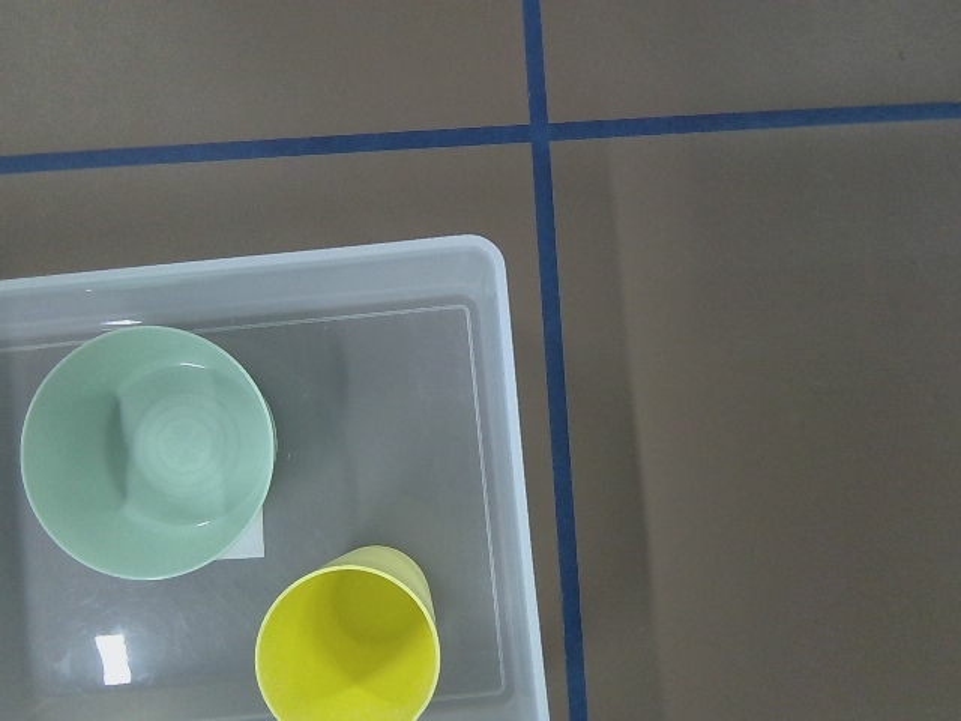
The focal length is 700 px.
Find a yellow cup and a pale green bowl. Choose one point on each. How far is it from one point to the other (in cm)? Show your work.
Yellow cup: at (346, 649), depth ≈ 35.6 cm
Pale green bowl: at (147, 451), depth ≈ 37.5 cm
Difference in the image plane ≈ 14.8 cm
Depth difference = 37.5 - 35.6 = 1.9 cm
Straight-line distance = √(difference in the image plane² + depth difference²) = √(14.8² + 1.9²) = 14.9 cm
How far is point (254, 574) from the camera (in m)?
0.375
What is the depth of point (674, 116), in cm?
38.6
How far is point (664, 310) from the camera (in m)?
0.383
